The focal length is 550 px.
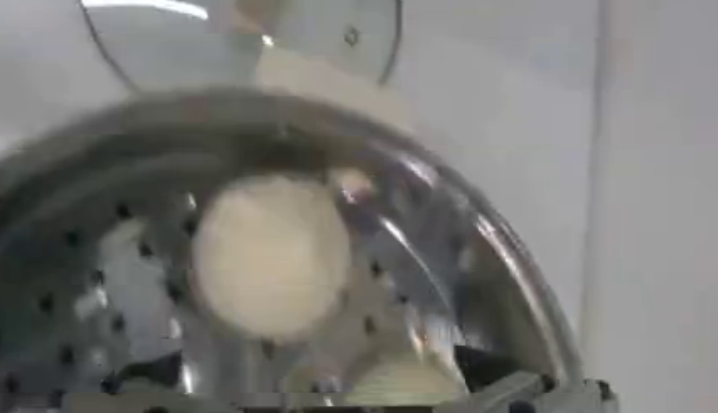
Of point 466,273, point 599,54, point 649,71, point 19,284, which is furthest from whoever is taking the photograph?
point 599,54

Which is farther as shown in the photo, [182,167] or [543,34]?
[543,34]

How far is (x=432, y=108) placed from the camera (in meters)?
0.528

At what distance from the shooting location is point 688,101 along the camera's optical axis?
1.714ft

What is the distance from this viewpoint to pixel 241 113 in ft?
0.681

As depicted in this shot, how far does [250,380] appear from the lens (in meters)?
0.256

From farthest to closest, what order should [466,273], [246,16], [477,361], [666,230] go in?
[666,230], [246,16], [466,273], [477,361]

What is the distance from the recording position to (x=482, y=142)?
544 mm

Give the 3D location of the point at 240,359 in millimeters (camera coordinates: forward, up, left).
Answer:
(257, -73, 57)

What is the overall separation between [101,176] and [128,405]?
0.457 ft

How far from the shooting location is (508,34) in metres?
0.591

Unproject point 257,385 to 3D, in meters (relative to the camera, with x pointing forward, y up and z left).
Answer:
(0.257, -0.086, 0.049)

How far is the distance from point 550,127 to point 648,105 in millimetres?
88

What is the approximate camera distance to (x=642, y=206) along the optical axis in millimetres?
533

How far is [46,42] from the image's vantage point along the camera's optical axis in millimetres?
403

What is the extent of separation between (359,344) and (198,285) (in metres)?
0.090

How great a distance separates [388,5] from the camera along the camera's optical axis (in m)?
0.534

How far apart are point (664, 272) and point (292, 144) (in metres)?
0.389

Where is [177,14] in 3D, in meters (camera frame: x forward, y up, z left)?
(0.446, 0.159, 0.151)

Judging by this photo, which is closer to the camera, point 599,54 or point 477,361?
point 477,361

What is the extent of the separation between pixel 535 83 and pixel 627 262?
0.197 m

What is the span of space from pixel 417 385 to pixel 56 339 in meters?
0.166

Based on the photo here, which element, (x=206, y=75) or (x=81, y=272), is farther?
(x=206, y=75)
